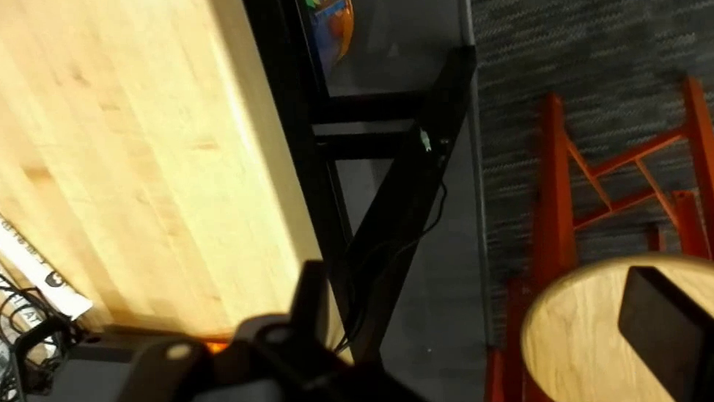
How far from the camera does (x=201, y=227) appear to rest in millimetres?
396

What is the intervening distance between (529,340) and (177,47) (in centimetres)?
66.2

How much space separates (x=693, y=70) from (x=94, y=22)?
1235 millimetres

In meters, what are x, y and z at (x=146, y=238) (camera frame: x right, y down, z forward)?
(-0.163, 0.030, 0.423)

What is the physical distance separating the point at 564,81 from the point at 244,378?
129.0cm

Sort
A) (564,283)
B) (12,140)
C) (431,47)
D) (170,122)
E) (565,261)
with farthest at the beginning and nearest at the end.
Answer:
(431,47) → (565,261) → (564,283) → (12,140) → (170,122)

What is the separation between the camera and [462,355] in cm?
184.2

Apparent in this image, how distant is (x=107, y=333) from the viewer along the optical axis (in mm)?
490

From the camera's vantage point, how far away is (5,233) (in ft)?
1.522

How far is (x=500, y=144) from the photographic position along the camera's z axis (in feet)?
4.531

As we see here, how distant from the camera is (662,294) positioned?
135 mm

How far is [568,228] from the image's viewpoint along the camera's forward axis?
858 mm

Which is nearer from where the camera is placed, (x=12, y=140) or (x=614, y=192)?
(x=12, y=140)

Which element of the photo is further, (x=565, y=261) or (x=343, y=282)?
(x=565, y=261)

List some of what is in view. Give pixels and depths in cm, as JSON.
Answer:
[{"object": "bench", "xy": [151, 144], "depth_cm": 36.6}]

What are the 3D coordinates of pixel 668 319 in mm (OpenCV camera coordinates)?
(78, 30, 131)

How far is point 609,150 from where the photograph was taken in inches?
51.60

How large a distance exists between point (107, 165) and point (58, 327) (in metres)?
0.209
